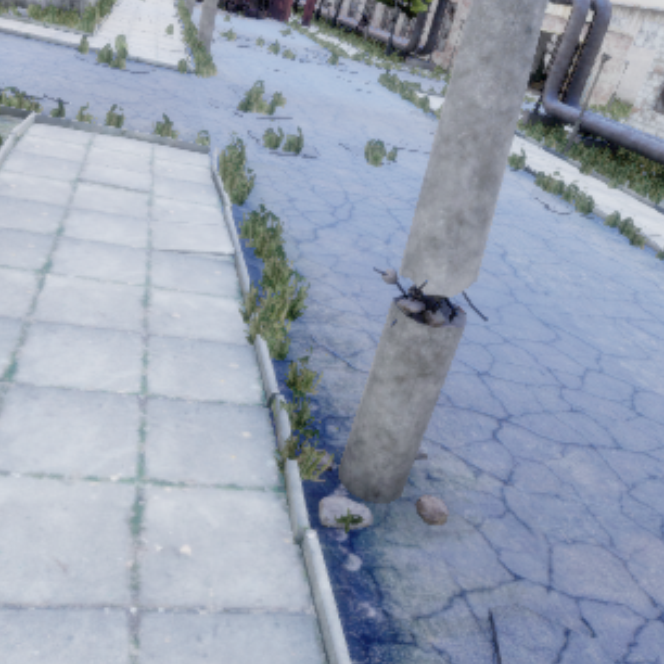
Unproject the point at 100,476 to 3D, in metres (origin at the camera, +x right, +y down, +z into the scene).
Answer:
(-1.51, 0.93, 4.46)

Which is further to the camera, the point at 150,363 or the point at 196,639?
the point at 150,363

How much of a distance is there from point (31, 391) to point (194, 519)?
169 centimetres

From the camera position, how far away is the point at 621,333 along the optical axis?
9.42 m

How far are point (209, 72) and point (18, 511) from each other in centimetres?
1853

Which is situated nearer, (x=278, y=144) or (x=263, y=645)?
(x=263, y=645)

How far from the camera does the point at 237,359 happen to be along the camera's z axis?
20.4 ft

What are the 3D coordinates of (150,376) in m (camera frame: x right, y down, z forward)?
(-1.50, 0.36, 5.62)

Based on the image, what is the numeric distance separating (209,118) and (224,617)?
519 inches

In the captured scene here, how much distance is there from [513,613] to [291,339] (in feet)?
11.1

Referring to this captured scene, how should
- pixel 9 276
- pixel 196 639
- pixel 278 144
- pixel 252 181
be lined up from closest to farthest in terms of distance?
pixel 196 639 < pixel 9 276 < pixel 252 181 < pixel 278 144

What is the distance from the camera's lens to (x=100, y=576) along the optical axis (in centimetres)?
378

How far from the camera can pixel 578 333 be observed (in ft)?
29.6

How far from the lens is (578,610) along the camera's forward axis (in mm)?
4554

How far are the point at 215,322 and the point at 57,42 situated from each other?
15.9m

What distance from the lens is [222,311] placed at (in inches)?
275

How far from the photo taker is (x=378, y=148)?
1536 centimetres

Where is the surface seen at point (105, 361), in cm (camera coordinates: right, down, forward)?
(-188, 24, 564)

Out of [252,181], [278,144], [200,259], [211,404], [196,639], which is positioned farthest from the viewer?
[278,144]

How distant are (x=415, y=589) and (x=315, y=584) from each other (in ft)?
2.29

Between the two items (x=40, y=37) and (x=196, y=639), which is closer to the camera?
(x=196, y=639)

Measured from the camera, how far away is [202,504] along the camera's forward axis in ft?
14.7

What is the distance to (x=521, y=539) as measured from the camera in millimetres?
5040
